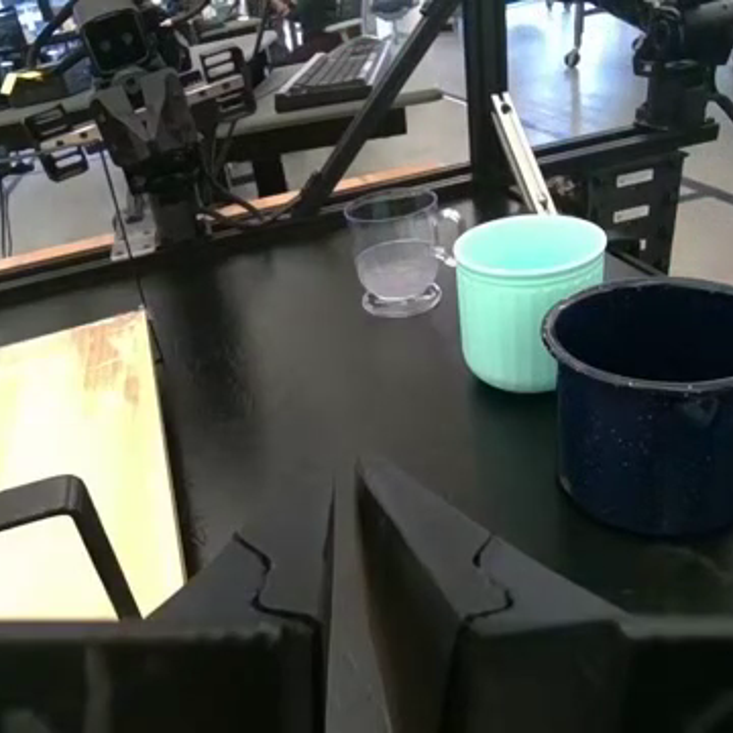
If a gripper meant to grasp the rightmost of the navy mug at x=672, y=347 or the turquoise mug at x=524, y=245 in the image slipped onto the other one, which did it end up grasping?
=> the turquoise mug
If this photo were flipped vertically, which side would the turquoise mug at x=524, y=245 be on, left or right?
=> right
